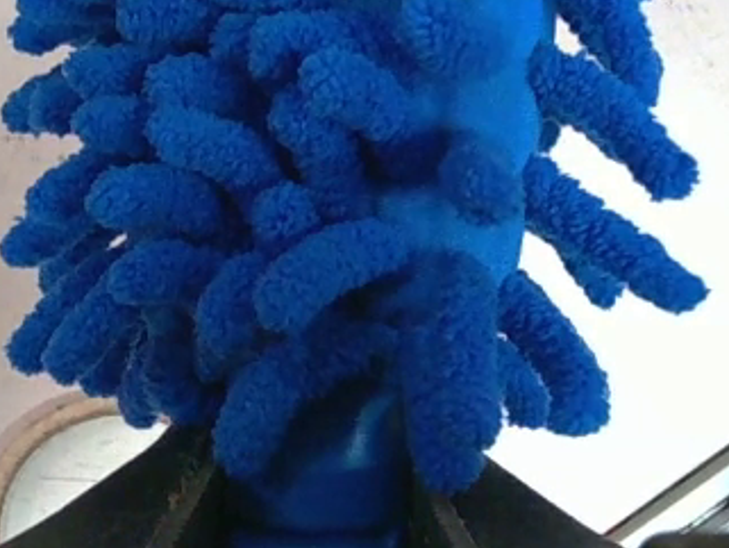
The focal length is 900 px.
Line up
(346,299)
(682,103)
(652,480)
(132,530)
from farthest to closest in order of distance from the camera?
(682,103) → (652,480) → (346,299) → (132,530)

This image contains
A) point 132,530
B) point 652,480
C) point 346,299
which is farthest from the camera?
point 652,480

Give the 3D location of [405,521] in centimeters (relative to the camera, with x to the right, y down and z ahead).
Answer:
(0.5, 3.0, 10.9)

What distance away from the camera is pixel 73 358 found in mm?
112

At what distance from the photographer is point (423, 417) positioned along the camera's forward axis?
0.321 feet

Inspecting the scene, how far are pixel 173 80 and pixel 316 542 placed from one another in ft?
0.187

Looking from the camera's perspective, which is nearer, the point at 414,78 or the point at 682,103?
the point at 414,78

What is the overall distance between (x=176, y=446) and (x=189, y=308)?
18mm

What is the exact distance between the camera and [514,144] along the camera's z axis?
109mm

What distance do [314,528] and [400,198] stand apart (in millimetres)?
40

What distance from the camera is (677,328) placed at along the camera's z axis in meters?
0.351

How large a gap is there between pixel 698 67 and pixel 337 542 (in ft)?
1.054

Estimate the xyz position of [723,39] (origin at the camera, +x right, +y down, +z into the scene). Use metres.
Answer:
(0.147, -0.096, 0.374)

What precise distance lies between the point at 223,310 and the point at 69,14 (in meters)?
0.047

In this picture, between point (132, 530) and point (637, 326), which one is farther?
point (637, 326)

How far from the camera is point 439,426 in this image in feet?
0.317

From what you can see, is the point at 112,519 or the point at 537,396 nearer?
the point at 112,519

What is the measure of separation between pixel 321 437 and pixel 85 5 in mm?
64

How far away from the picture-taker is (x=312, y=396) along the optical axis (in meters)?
0.104

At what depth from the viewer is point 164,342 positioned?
113mm

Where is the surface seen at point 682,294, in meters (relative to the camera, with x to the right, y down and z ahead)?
(0.037, 0.002, 0.105)

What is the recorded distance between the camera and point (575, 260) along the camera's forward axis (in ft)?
0.373

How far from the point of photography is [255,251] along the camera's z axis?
10.6 cm
